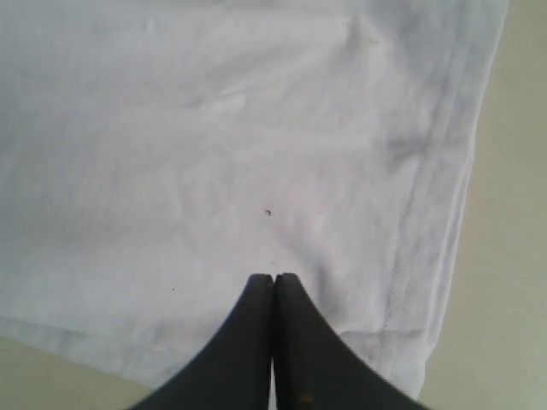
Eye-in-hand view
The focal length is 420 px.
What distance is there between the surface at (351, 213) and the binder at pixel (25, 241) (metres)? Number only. Not in view.
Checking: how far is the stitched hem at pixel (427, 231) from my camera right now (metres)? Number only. 0.215
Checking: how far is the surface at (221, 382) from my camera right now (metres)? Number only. 0.067
